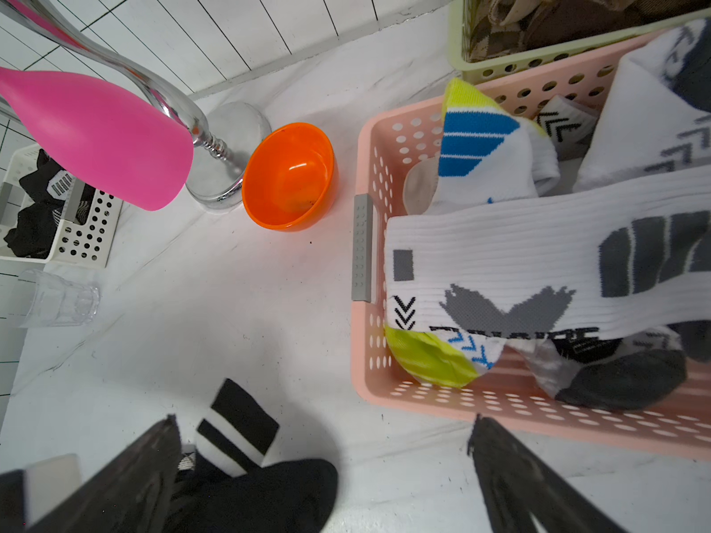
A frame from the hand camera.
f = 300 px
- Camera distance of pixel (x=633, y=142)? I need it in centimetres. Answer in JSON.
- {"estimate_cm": 19.0}
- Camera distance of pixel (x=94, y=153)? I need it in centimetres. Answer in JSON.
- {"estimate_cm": 19.8}
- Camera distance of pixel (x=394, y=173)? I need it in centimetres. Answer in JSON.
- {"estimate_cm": 29.5}
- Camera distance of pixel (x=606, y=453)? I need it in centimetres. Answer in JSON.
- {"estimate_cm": 22.9}
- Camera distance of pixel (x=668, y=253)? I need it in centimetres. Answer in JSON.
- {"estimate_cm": 17.4}
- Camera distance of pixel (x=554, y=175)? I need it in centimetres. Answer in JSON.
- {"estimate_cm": 21.9}
